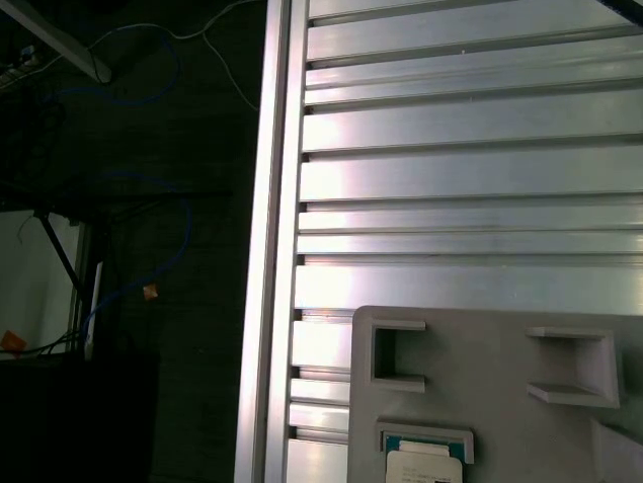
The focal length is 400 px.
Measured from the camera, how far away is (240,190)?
44.64 inches

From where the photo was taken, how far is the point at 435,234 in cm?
26.5

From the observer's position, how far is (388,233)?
268 mm

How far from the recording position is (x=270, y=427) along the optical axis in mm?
264

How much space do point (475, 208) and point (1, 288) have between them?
1.320 meters

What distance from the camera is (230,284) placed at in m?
1.074

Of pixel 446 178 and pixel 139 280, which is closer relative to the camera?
pixel 446 178

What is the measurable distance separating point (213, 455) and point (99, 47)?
1.248 metres

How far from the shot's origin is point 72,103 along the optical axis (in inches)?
48.15

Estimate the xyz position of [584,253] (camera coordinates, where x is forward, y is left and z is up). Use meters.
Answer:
(0.256, -0.171, -0.008)

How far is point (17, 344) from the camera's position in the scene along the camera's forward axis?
1.092 meters

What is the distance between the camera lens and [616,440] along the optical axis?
24.1cm

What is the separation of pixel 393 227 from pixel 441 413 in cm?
12.4

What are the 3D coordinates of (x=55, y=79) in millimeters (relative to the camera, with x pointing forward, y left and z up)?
(1243, 830, 505)

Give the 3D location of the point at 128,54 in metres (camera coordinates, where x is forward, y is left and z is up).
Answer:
(1.230, 0.596, 0.577)

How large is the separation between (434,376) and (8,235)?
130.5cm

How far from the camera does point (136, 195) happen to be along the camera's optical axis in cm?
114.8

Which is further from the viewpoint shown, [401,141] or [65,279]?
[65,279]

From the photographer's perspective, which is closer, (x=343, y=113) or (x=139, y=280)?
(x=343, y=113)

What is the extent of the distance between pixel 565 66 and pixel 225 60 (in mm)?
1126

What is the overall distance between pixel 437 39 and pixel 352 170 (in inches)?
4.31
